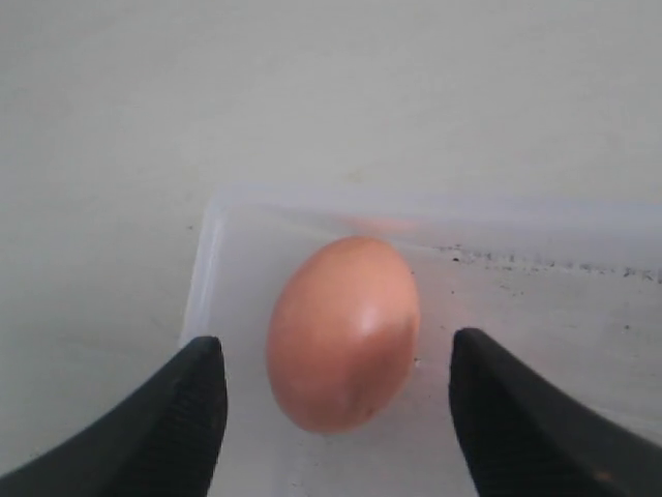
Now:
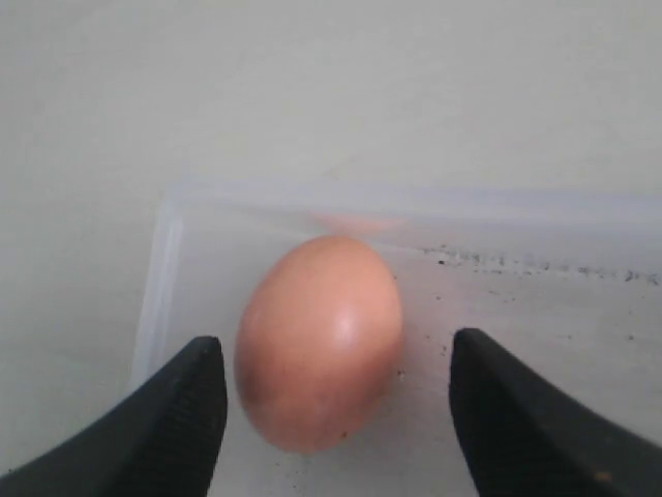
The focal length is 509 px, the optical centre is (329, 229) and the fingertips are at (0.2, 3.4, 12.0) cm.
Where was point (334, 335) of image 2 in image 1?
[356, 326]
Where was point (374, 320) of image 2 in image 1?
[393, 312]
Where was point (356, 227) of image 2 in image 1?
[375, 228]
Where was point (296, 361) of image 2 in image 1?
[321, 350]
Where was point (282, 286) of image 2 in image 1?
[311, 281]
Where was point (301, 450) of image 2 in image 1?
[324, 432]
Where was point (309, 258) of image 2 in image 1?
[336, 256]
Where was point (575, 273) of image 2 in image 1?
[578, 270]
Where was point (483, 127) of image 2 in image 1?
[493, 136]
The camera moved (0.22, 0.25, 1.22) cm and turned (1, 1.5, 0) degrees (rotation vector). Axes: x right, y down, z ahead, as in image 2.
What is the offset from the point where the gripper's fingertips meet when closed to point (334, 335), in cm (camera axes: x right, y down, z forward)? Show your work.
Match in image 1: (356, 326)
Lens distortion: small
With the camera's turn undone = (356, 326) rotated by (-1, -1.5, 0) degrees = (343, 335)
Disparity in x = 343 - 334 = 9 px, too small to triangulate
Depth ≈ 11.2 cm
Right of the camera = (x - centre x) · depth / focal length = (334 - 329) · 11.2 / 509 = 0.1 cm
Down from the camera = (y - centre y) · depth / focal length = (335 - 229) · 11.2 / 509 = 2.3 cm
From the fingertips = (right, down, depth) - fingertips = (0.1, 2.3, 11.2) - (0.2, 3.4, 12.0) = (-0.1, -1.1, -0.8) cm
Between the fingers? maybe
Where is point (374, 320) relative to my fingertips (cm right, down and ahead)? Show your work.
Match in image 1: (393, 312)
Lens distortion: small
With the camera's turn undone = (393, 312) rotated by (-1, -1.5, 0) degrees = (380, 321)
Disparity in x = 380 - 374 = 6 px, too small to triangulate
Depth ≈ 11.4 cm
Right of the camera = (x - centre x) · depth / focal length = (374 - 329) · 11.4 / 509 = 1.0 cm
Down from the camera = (y - centre y) · depth / focal length = (320 - 229) · 11.4 / 509 = 2.0 cm
From the fingertips = (right, down, depth) - fingertips = (1.0, 2.0, 11.4) - (0.2, 3.4, 12.0) = (0.8, -1.4, -0.6) cm
Between the fingers? maybe
